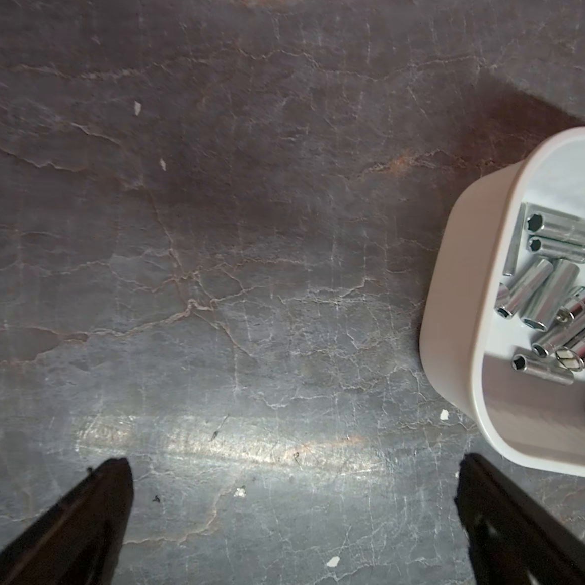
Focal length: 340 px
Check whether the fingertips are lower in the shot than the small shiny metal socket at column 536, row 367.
yes
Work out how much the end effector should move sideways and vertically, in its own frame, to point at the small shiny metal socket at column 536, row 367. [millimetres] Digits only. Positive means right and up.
[172, -71]
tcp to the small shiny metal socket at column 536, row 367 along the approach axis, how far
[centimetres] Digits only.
12.5
